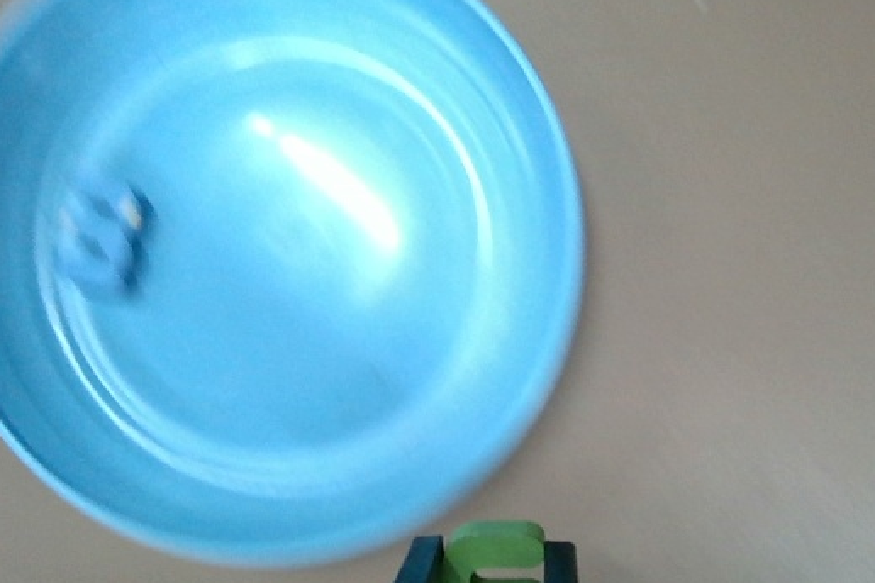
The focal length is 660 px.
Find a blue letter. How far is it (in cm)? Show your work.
Location: (100, 239)
Endpoints: (93, 290), (109, 179)
Size in the image = √((109 - 93)² + (290 - 179)²) = 112 px
Physical size ≈ 3.7 cm
Depth = focal length · physical size / size in the image = 660 · 3.7 / 112 = 21.8 cm
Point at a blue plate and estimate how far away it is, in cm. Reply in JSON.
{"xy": [272, 246], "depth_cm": 22.3}
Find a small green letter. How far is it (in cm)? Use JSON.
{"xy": [497, 544], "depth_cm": 15.0}
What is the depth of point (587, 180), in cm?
22.7
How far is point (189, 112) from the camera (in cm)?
22.1
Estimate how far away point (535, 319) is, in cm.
21.3
